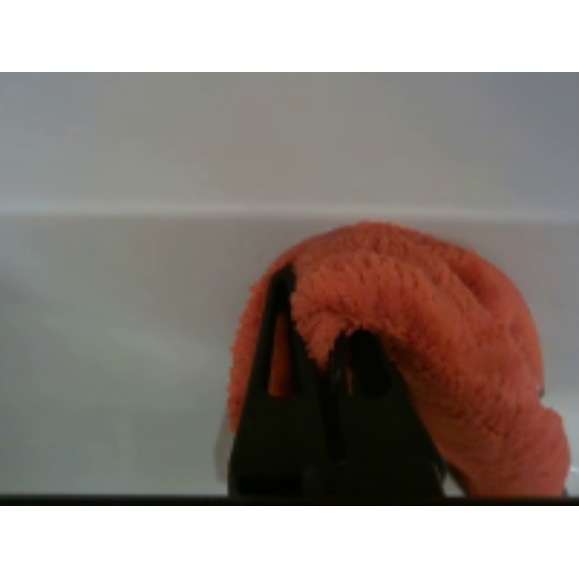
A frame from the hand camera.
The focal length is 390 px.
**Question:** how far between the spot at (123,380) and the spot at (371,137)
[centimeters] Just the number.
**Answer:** 14.4

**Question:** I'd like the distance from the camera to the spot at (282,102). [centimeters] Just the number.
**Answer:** 16.4

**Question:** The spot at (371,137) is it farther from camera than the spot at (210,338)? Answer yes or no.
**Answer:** No

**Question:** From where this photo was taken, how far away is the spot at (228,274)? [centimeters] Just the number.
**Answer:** 15.9

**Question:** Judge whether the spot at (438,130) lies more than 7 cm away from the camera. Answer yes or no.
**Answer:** Yes

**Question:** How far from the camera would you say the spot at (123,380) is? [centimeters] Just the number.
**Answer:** 16.5

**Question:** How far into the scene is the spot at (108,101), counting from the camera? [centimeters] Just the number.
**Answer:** 16.5

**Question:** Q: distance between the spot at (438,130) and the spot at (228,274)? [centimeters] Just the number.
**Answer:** 10.1

